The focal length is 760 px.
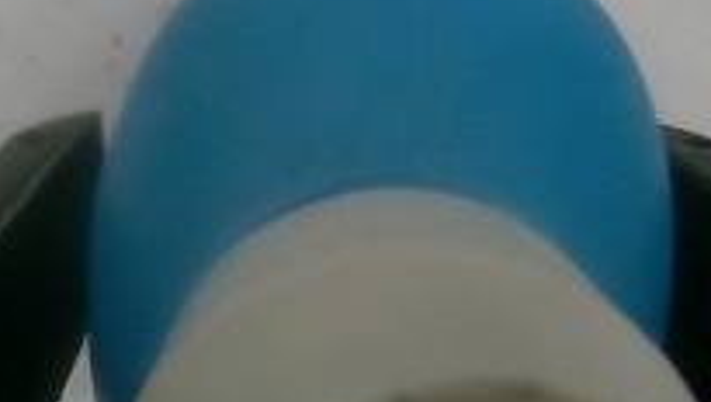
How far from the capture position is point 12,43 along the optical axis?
21.1 cm

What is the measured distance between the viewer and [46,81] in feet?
0.705

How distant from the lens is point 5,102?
21.6 centimetres

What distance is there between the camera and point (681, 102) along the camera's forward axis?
22.8cm

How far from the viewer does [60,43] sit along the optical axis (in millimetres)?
212

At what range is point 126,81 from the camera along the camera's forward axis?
0.217 metres
